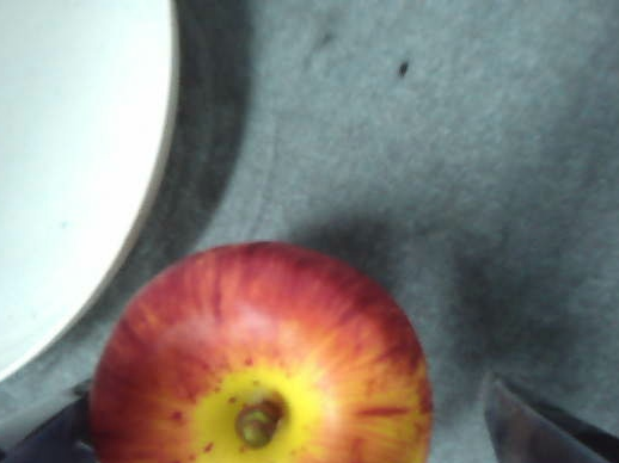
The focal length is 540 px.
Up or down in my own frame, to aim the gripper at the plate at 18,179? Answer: Up.
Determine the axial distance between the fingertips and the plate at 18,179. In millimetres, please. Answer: 65 mm.
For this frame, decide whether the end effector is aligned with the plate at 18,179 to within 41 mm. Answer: Nope.
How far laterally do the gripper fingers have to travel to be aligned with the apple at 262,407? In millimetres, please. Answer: Left: 7 mm.
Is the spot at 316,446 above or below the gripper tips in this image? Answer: Below.
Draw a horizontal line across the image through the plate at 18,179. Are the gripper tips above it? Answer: Nope.
